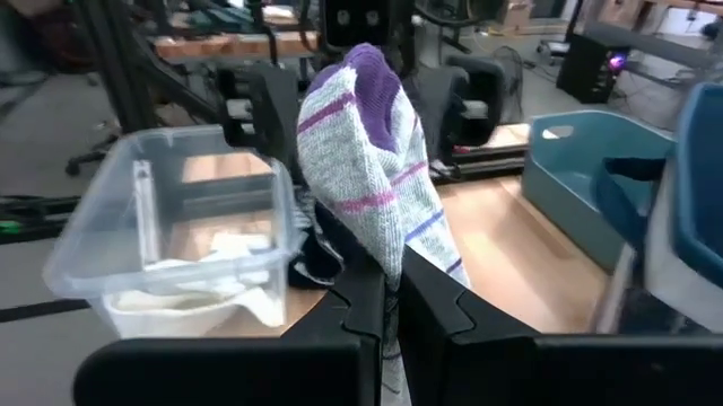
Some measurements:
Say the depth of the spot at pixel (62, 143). 2.246 m
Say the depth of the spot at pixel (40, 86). 3.006 m
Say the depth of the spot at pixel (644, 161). 0.289 m
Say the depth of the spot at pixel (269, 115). 0.215 m
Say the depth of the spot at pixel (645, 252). 0.204 m
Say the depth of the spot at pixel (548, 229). 0.545 m
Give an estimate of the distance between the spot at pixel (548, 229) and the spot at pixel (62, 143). 2.740 m
